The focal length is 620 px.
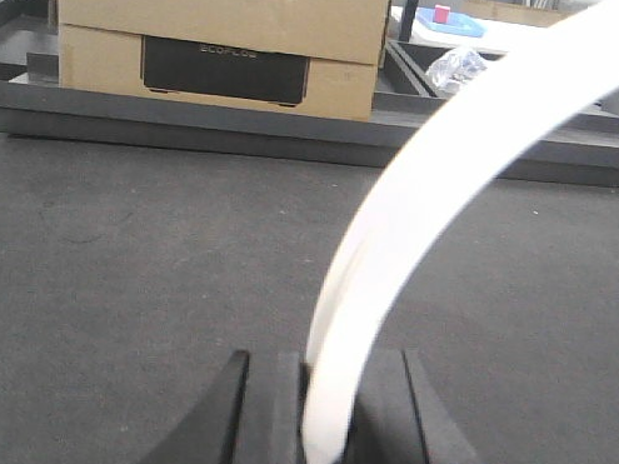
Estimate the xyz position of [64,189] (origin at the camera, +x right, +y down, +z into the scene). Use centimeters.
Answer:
(-31.2, -5.4, 78.9)

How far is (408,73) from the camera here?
1.63 m

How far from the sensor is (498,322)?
689 millimetres

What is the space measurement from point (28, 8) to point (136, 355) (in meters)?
1.47

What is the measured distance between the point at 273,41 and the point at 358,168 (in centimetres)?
23.6

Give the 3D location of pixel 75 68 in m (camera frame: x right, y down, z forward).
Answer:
(-0.329, -0.231, 0.870)

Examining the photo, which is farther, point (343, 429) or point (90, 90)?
point (90, 90)

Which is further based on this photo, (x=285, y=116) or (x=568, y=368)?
(x=285, y=116)

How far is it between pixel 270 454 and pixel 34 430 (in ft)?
1.51

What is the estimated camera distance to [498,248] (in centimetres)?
83.1

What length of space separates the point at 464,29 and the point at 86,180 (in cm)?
179.1

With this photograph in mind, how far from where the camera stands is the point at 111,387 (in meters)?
0.53

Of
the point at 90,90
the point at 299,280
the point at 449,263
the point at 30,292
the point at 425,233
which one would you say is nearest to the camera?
the point at 425,233

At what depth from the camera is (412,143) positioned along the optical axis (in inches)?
3.82

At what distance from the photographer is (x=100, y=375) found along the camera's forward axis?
536 millimetres

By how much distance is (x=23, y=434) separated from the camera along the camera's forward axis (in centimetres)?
47.4

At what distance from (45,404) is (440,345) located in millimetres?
373

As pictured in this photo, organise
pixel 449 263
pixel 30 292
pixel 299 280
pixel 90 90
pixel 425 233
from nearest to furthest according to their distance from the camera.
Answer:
pixel 425 233 < pixel 30 292 < pixel 299 280 < pixel 449 263 < pixel 90 90

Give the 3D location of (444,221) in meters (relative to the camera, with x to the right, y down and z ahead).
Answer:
(0.019, -0.001, 0.088)

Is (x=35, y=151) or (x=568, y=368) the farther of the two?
(x=35, y=151)

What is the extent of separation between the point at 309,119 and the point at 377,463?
2.845ft

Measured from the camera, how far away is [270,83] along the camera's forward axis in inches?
36.20

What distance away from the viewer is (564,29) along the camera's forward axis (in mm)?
88
